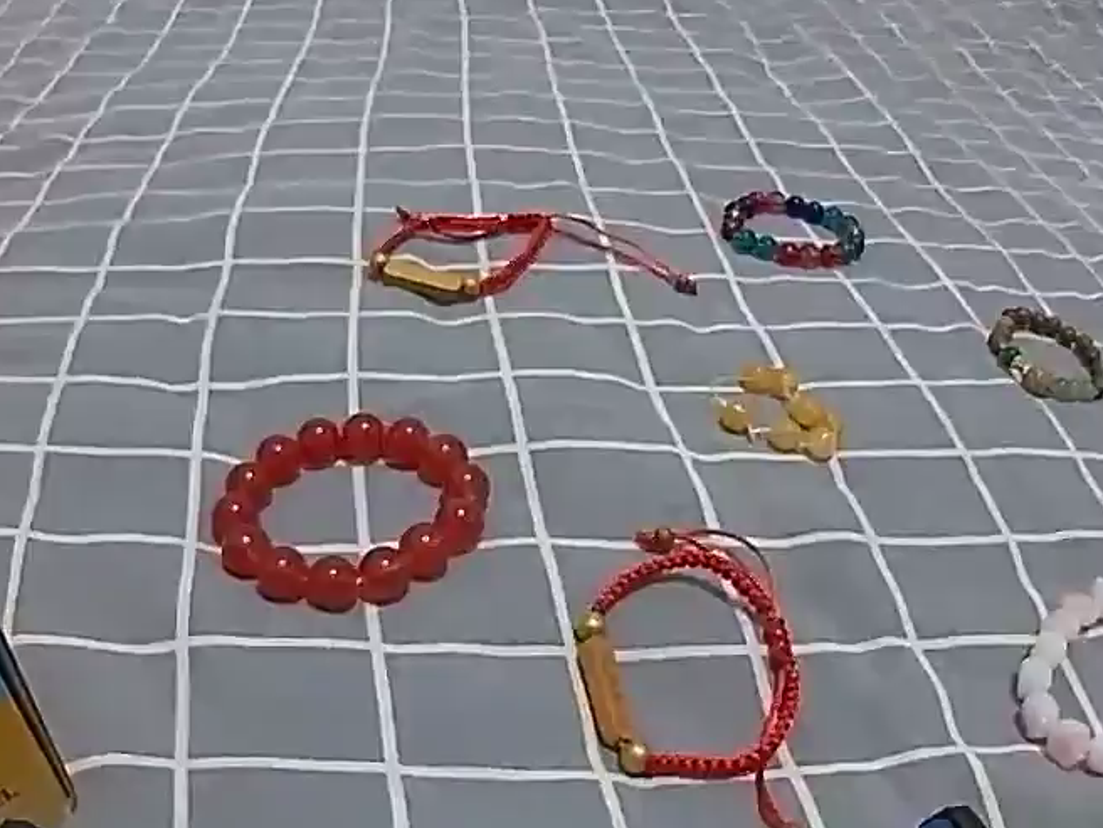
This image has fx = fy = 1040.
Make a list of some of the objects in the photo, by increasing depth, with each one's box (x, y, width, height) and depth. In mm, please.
red bead bracelet: [210, 412, 281, 202], 270 mm
red braided bracelet: [367, 207, 329, 98], 367 mm

